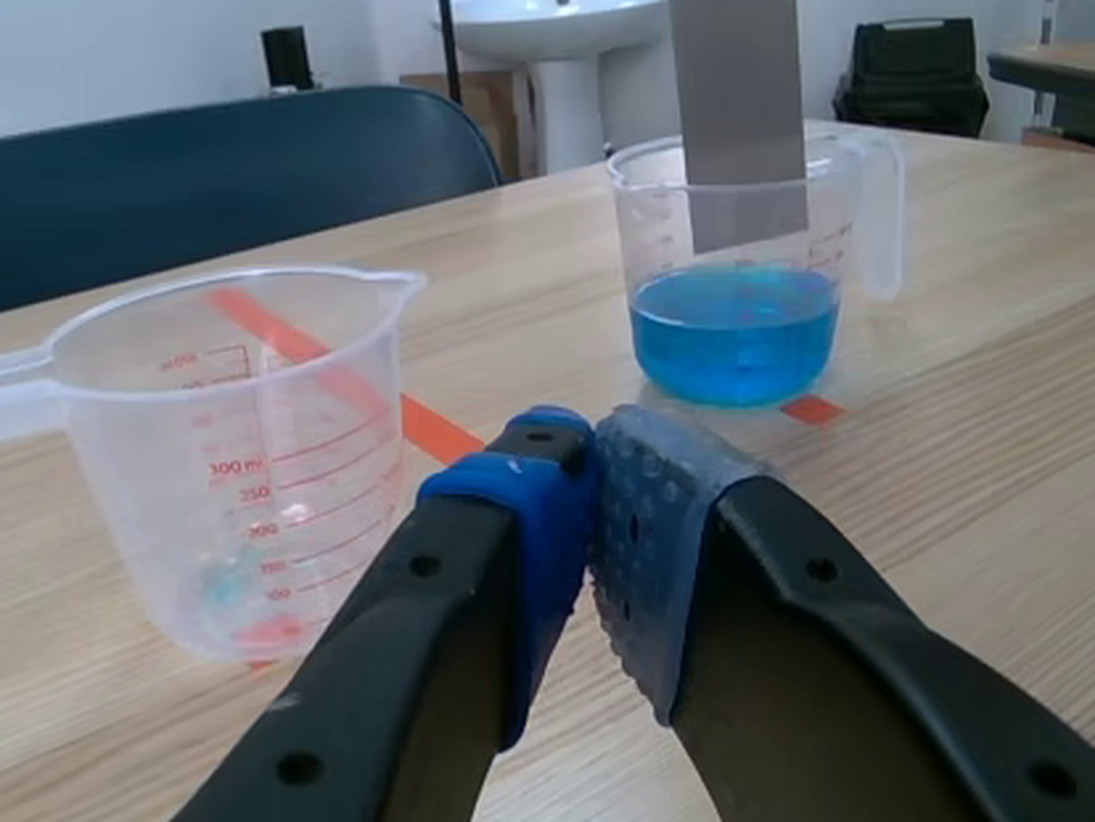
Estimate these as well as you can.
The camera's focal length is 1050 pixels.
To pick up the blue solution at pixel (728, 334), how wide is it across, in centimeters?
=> 7.3 centimeters.
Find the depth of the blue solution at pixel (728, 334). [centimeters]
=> 37.2 centimeters.
